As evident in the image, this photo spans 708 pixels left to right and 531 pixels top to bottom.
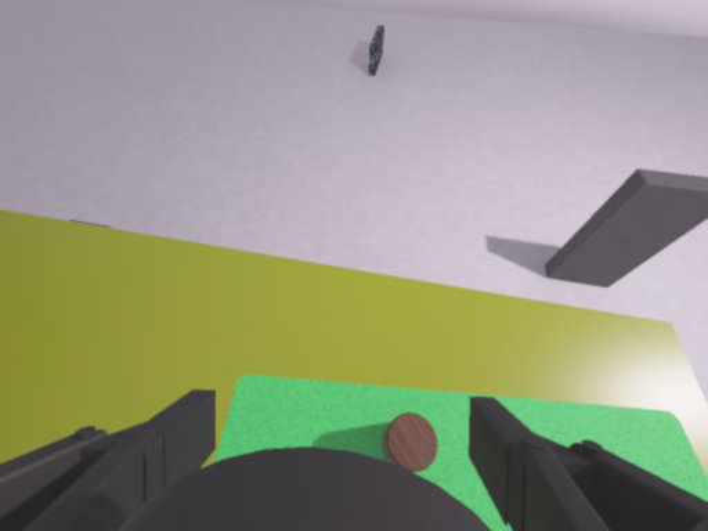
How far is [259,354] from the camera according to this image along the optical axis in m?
0.30

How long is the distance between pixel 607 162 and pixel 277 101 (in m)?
2.45

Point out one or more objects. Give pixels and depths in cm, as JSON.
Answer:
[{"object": "cylinder", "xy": [410, 441], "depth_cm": 21.8}]

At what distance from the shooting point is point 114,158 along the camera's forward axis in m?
1.98

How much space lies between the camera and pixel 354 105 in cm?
237.4

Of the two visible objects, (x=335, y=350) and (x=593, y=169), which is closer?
(x=335, y=350)

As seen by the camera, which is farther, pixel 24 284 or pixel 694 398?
pixel 24 284

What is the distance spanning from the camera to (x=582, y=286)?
1446 millimetres

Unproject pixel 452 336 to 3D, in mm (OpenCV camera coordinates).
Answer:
(106, 76, 316)

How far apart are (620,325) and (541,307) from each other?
82 mm

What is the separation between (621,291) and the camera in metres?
1.43

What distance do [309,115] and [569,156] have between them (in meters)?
1.88

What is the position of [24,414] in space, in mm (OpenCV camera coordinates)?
(-303, 137, 272)

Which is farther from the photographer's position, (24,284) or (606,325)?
(24,284)

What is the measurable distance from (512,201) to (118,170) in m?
2.49

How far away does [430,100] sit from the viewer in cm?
242.9

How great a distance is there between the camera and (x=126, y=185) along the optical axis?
1832mm

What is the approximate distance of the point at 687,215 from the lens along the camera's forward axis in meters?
1.04
